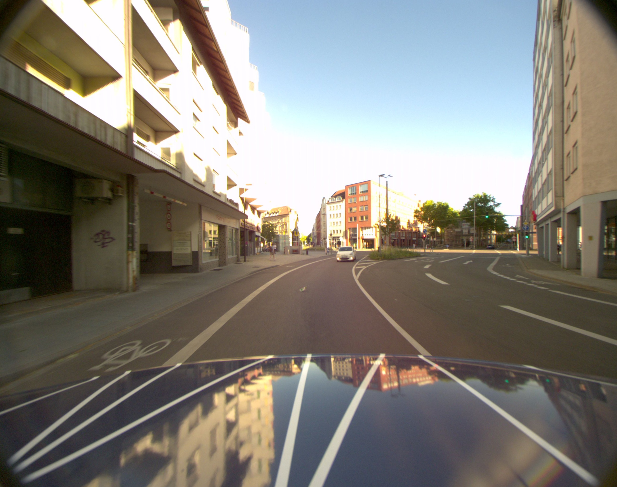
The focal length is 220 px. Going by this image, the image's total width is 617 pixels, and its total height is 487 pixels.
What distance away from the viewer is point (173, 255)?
1126cm

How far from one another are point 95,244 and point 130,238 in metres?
0.94

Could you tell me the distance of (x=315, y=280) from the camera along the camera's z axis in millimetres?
10335

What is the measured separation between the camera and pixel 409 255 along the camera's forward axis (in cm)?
2632

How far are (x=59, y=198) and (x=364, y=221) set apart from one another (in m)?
69.9

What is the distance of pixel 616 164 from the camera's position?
887 cm

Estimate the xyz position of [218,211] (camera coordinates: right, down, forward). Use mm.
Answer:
(-5742, -2163, 13675)

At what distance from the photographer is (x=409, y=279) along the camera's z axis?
10.6 metres

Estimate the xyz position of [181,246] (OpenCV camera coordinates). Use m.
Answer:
(-6.77, 0.05, 11.40)

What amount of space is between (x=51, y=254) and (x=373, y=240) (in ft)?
262

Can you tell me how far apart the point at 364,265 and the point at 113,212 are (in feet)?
48.6

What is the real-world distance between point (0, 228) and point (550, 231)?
3055cm

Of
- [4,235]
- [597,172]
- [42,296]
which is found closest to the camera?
[4,235]

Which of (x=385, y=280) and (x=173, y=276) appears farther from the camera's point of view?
(x=173, y=276)

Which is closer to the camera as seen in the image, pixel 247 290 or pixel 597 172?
pixel 247 290

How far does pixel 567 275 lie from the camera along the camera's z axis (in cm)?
1124

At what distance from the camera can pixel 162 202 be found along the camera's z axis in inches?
428

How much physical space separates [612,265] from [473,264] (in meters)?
7.82

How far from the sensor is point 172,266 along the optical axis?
36.7ft

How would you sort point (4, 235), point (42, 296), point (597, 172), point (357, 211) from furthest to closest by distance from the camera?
1. point (357, 211)
2. point (597, 172)
3. point (42, 296)
4. point (4, 235)

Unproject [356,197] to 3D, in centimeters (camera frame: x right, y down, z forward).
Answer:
(1589, -1637, 7336)

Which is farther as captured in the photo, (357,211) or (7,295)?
(357,211)

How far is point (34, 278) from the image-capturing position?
5.67m
